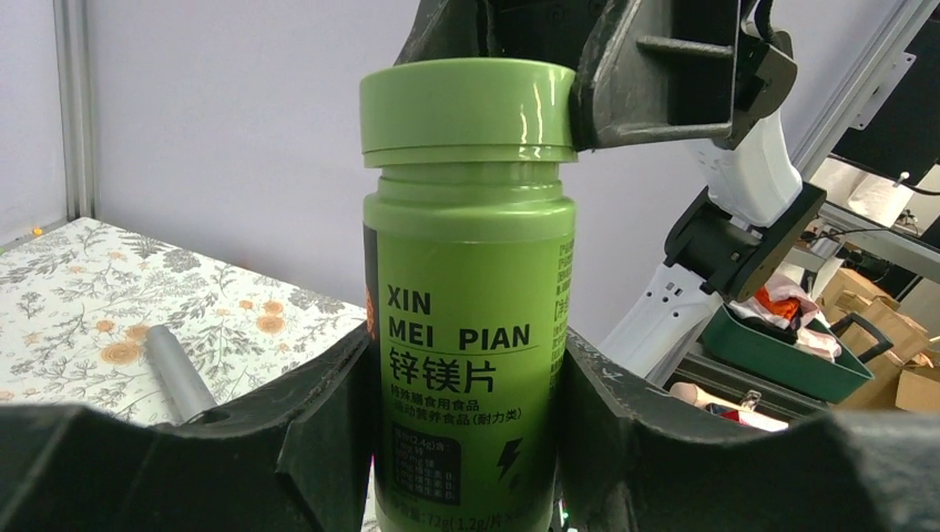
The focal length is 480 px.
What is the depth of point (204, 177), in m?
0.761
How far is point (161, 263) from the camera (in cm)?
73.3
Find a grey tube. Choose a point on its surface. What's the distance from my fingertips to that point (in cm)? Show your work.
Where the fingertips would meet: pixel (465, 331), depth ≈ 14.9 cm
Grey tube: pixel (177, 371), depth ≈ 54.2 cm
Forward = object depth - fingertip depth = 54.2 - 14.9 = 39.3 cm
Right of the fingertips ≈ -33.6 cm
Down from the fingertips ≈ 9.7 cm
Distance = √(forward² + right² + down²) = √(39.3² + (-33.6)² + 9.7²) = 52.6 cm
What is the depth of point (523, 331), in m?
0.099
